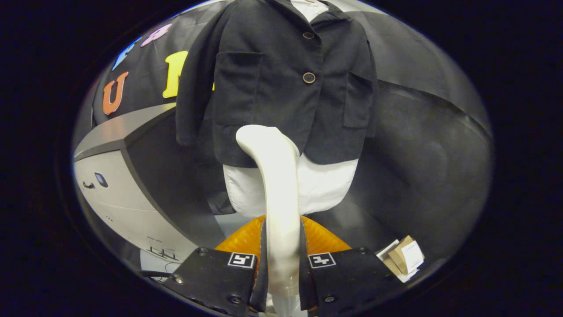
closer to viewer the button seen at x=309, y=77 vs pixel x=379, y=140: button seen at x=309, y=77
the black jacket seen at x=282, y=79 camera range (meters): 0.185
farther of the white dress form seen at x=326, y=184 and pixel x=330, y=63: white dress form seen at x=326, y=184
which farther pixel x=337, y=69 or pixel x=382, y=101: pixel x=382, y=101
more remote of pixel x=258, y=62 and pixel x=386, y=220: pixel x=386, y=220
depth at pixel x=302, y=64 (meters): 0.180
